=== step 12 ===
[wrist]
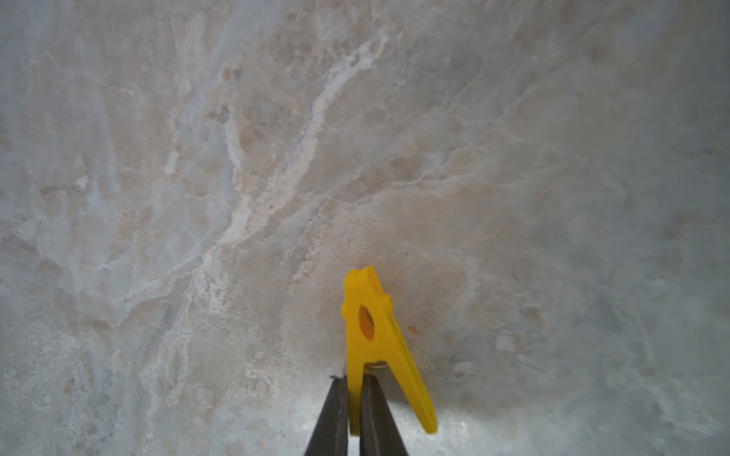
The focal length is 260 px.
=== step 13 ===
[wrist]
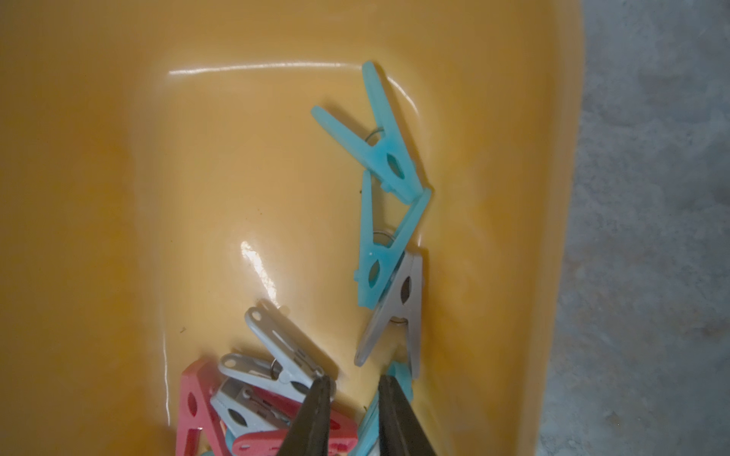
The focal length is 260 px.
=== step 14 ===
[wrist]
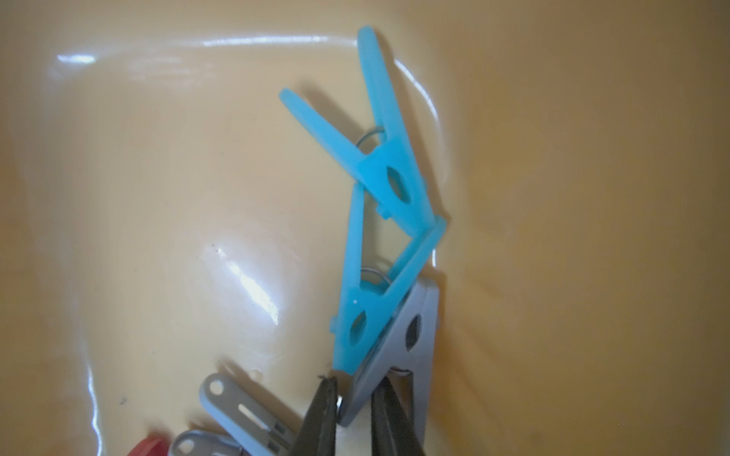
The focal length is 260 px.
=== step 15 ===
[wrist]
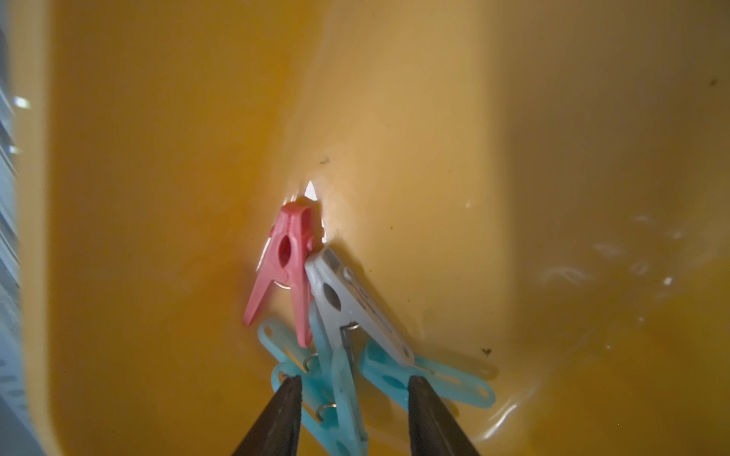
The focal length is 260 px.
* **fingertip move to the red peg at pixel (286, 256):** 28 mm left, 37 mm up, 26 mm forward
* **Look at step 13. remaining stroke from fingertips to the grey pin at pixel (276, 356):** 21 mm
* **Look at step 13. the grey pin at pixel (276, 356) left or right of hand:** left
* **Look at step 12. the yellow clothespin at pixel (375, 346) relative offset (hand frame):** 6 mm right, 21 mm up, 1 mm back
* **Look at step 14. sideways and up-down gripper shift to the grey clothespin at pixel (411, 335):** 19 mm right, 21 mm up
